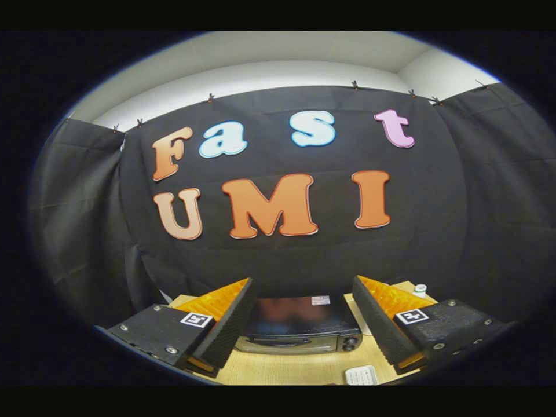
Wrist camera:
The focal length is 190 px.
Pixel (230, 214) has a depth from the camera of 75 cm.
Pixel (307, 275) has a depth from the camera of 73 cm.
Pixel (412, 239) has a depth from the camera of 66 cm.
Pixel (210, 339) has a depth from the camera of 6 cm.
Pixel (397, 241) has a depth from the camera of 68 cm.
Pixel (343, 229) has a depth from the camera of 70 cm.
